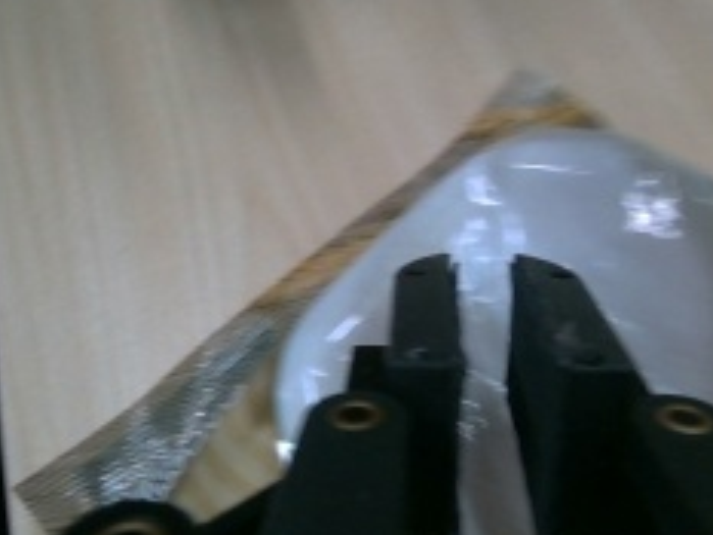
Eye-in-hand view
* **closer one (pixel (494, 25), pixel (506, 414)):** Pixel (506, 414)
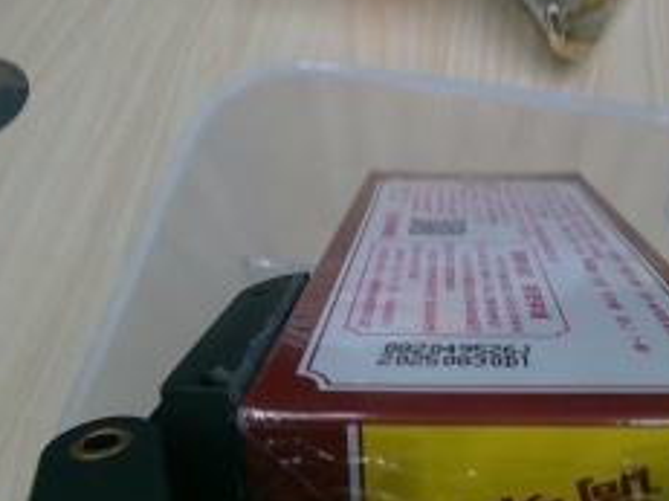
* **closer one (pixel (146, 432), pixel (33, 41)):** Pixel (146, 432)
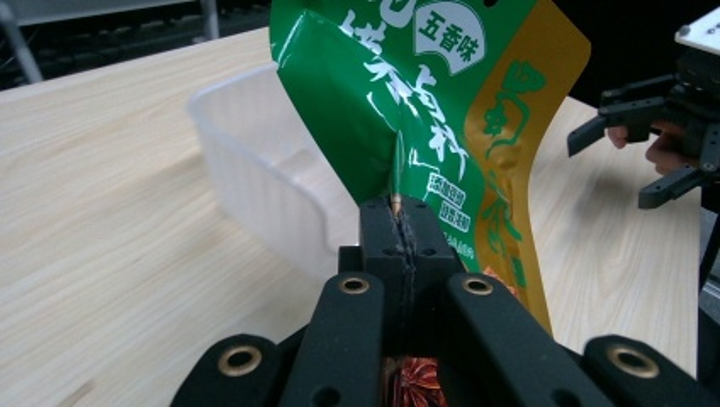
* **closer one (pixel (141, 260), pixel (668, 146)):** Pixel (141, 260)
